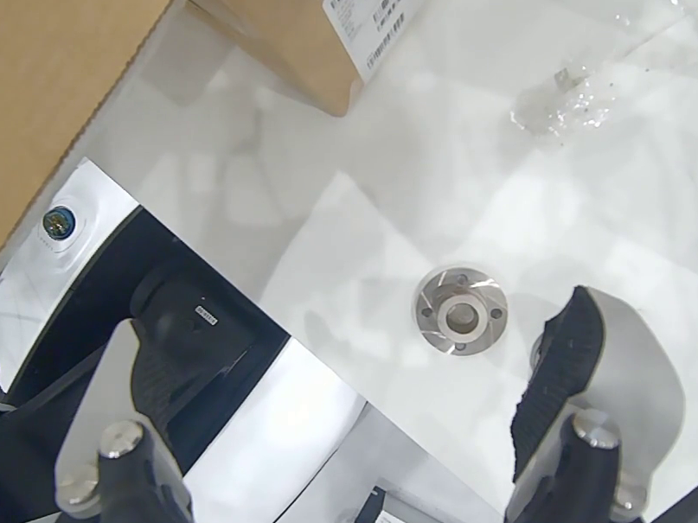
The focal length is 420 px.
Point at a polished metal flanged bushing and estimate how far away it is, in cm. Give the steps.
Position in the image: (460, 309)
Edge pixels: (414, 311), (507, 311)
Size in pixels = 507 - 414 = 93 px
Actual size ≈ 5.8 cm
Depth = focal length × actual size / size in pixels = 420 × 5.8 / 93 = 26.2 cm
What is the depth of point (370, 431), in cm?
97.4
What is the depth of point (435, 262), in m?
0.266
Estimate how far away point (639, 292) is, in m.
0.241
